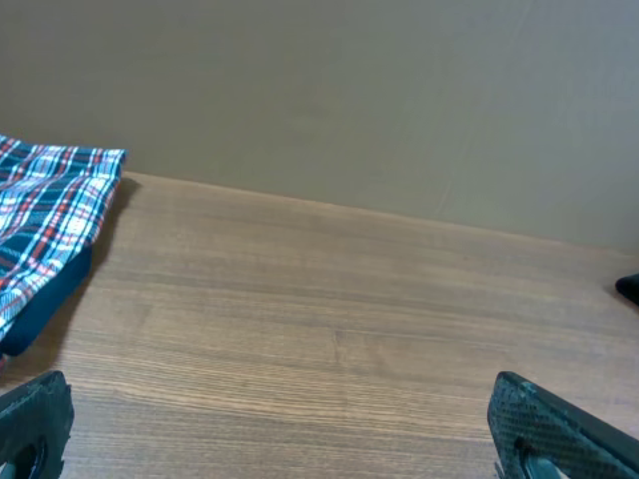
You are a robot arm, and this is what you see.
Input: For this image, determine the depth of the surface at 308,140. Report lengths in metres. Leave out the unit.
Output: 0.590
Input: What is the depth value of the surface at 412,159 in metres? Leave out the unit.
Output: 0.616
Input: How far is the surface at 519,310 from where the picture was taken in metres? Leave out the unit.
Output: 0.495
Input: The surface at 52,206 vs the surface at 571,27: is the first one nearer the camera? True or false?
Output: true
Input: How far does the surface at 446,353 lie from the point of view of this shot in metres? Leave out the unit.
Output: 0.400
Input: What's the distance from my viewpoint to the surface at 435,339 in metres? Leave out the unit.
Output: 0.414
